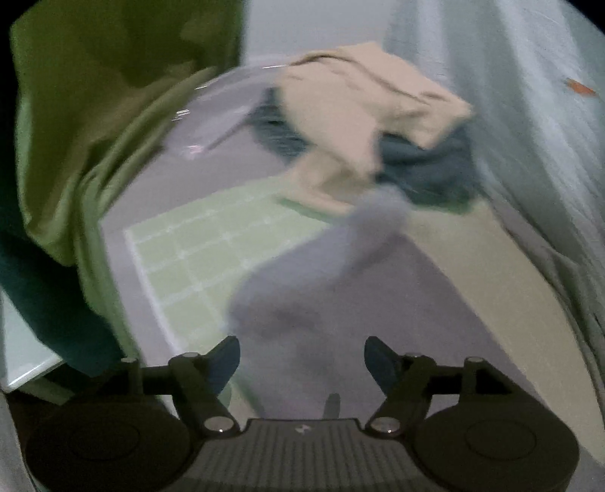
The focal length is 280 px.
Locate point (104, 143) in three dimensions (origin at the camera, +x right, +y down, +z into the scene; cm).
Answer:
(-26.2, -17.6, 27.9)

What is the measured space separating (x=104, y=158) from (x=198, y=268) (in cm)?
19.5

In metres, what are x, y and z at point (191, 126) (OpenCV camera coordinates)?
(-0.157, -0.212, 0.340)

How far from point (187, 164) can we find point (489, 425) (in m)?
0.371

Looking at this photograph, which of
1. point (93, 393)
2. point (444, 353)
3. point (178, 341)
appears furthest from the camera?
point (444, 353)

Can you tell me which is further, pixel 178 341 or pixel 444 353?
pixel 444 353

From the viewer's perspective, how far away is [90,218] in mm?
242

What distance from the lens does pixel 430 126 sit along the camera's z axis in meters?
0.291

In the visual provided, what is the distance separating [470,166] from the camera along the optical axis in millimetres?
323

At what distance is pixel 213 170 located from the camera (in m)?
0.315

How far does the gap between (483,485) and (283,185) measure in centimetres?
28.1

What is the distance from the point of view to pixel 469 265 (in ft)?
0.976

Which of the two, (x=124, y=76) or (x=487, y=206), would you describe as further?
(x=487, y=206)

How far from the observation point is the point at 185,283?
0.222 meters

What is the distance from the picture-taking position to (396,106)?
0.912 feet

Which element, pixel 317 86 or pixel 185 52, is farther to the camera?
pixel 185 52

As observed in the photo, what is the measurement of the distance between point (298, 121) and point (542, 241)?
1.562ft

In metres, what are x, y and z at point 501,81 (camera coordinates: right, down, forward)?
(0.347, -0.335, 0.305)

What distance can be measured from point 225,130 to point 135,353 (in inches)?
12.57

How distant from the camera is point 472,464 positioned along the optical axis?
0.040 metres

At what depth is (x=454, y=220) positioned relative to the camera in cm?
34.5

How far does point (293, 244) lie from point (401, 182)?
15.8cm

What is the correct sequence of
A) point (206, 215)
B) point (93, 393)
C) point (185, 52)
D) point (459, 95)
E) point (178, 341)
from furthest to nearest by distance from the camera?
1. point (459, 95)
2. point (185, 52)
3. point (206, 215)
4. point (178, 341)
5. point (93, 393)
